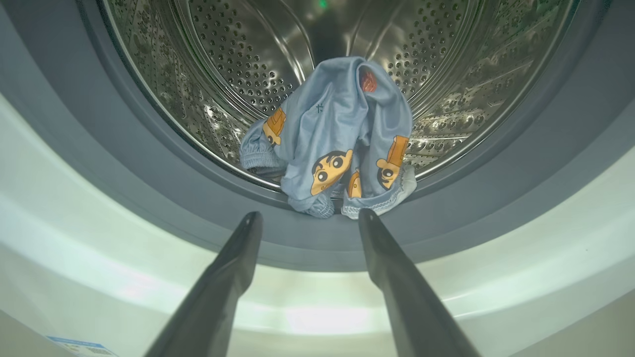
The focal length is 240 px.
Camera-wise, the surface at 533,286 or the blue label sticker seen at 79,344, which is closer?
The surface at 533,286 is the nearer one.
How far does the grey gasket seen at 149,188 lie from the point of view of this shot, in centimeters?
Somewhere near 12.9 cm.
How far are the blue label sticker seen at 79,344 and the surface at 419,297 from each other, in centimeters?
Roughly 34.5 cm.
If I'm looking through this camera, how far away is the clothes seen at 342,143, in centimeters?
I'd estimate 17.3 cm.
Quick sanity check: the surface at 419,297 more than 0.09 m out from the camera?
No
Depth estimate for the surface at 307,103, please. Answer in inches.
It's about 7.2 in away.
